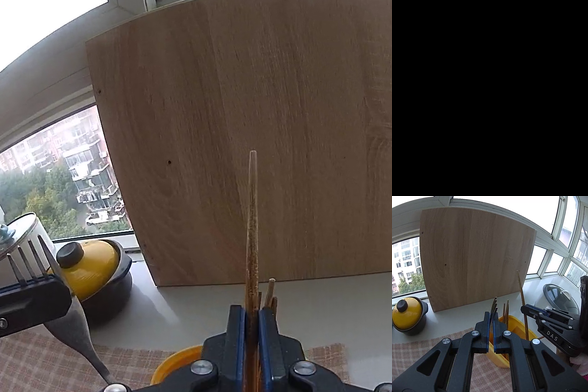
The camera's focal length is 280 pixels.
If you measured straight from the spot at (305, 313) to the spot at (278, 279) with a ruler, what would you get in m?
0.08 meters.
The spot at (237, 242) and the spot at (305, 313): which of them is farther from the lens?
The spot at (237, 242).
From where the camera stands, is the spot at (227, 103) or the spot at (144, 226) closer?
The spot at (227, 103).
